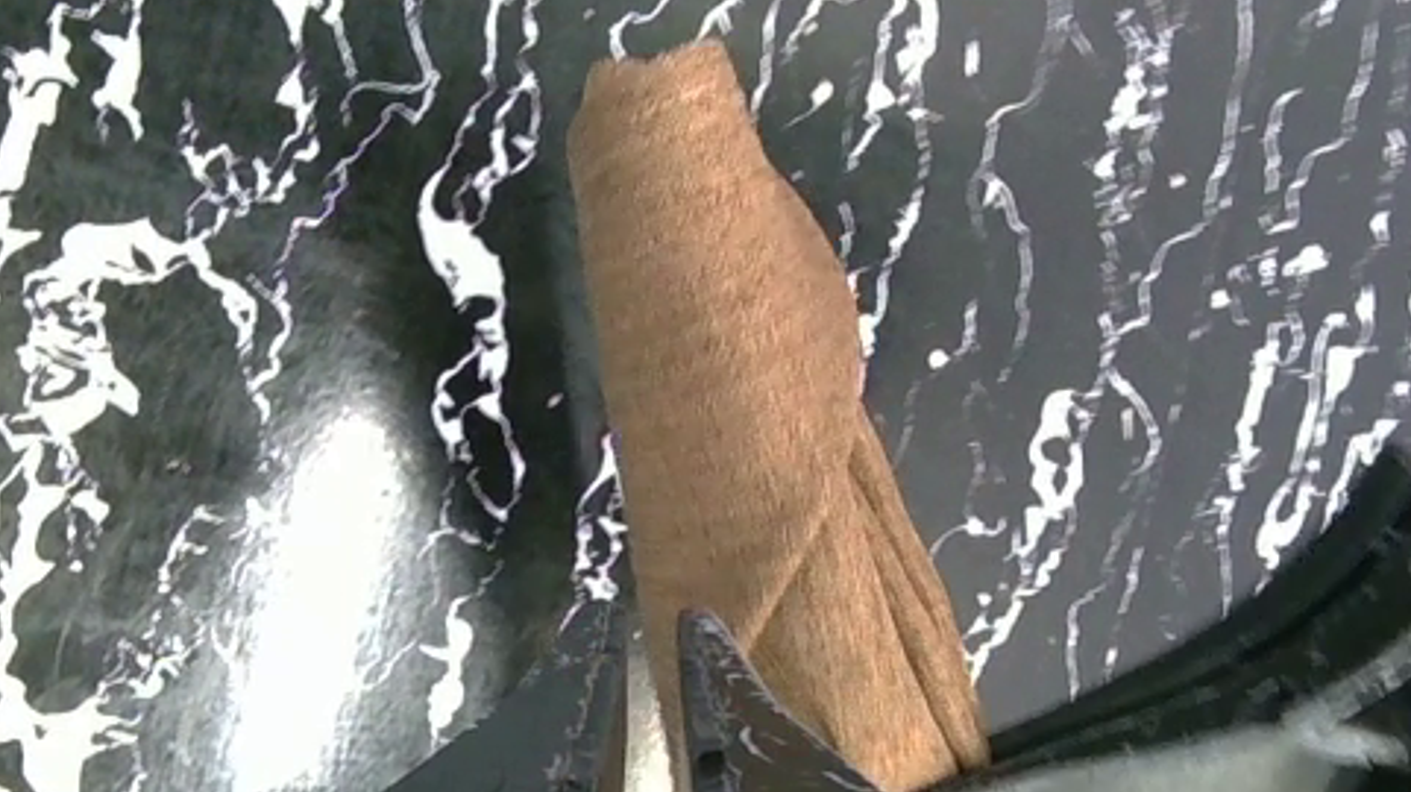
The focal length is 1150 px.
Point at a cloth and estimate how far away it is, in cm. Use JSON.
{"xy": [764, 506], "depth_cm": 19.0}
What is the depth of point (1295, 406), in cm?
45.2
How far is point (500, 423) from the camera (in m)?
0.300
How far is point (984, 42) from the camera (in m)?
0.362
